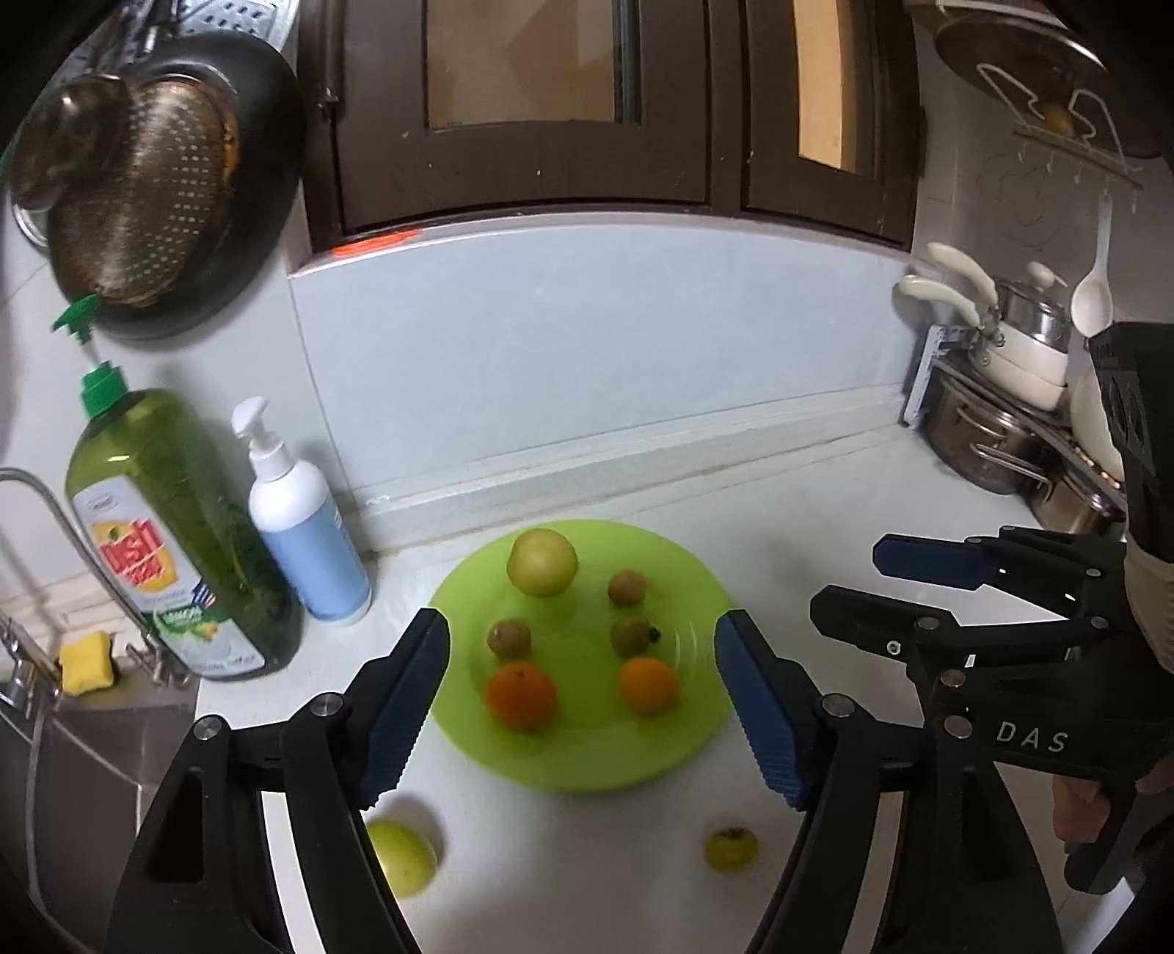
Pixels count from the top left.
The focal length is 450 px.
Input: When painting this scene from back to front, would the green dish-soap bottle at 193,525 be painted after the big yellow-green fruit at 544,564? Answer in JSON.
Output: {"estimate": "yes"}
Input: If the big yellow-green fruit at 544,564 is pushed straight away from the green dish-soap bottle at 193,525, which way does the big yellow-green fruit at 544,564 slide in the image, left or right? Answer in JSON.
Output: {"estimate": "right"}
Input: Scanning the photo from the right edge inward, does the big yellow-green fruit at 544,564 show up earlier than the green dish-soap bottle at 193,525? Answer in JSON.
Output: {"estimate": "yes"}
